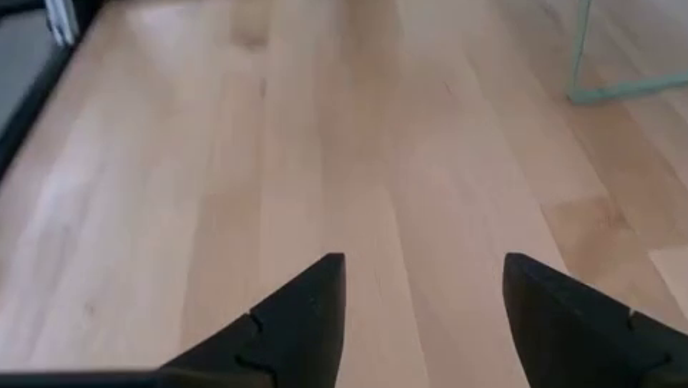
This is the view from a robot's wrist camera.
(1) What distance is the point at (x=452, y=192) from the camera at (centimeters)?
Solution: Somewhere near 31.7 cm.
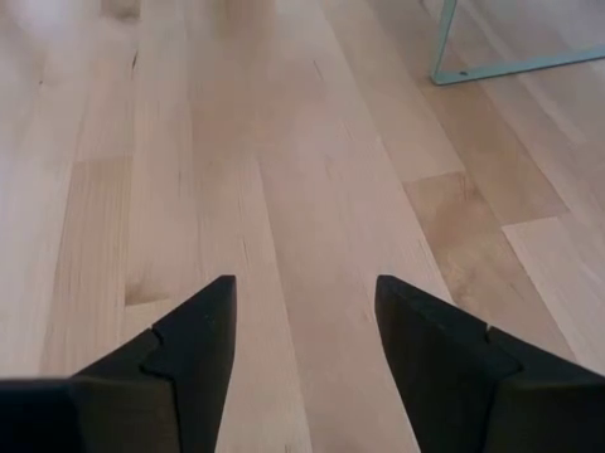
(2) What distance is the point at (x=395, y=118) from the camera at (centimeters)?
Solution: Somewhere near 32.2 cm.
